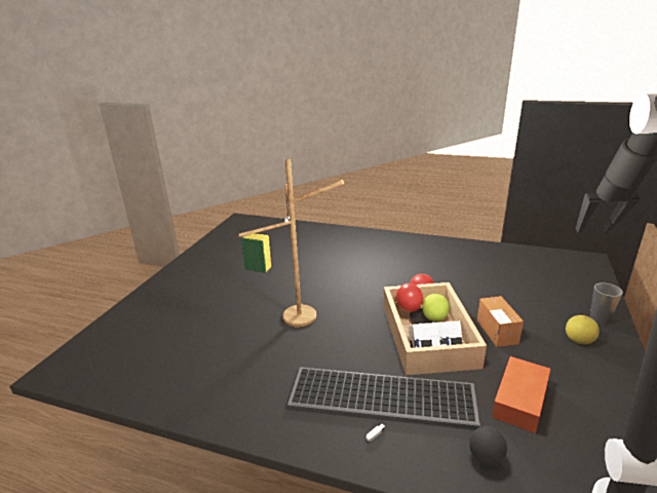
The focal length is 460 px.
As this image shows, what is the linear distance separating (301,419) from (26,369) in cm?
195.5

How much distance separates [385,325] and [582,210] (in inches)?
24.24

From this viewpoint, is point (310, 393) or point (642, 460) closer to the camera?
point (642, 460)

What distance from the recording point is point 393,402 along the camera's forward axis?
1.074m

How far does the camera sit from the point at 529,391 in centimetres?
104.2

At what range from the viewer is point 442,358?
1.160 m

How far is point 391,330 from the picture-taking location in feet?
4.363

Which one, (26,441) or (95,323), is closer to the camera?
(95,323)

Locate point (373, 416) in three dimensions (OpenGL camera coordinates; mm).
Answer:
(101, -386, -1052)

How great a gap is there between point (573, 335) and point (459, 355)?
0.337 metres

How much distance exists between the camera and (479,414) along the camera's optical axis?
41.51 inches

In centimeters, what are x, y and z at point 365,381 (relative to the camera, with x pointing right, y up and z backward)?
(9.2, -33.1, -113.6)

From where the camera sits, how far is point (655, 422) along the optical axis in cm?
72.9

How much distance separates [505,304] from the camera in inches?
51.21

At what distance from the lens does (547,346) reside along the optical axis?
1.253 m

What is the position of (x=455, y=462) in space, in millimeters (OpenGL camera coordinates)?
(259, -441, -946)

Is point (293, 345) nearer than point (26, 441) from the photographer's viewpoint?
Yes

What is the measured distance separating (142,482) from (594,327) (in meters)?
1.646

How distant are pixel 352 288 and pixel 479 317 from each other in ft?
1.371

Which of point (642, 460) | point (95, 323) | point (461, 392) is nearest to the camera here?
point (642, 460)

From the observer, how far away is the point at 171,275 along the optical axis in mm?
1662

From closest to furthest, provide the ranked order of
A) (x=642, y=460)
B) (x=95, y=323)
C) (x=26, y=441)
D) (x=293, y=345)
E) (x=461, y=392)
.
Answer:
(x=642, y=460) < (x=461, y=392) < (x=293, y=345) < (x=95, y=323) < (x=26, y=441)

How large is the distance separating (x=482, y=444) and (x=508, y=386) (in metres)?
0.197
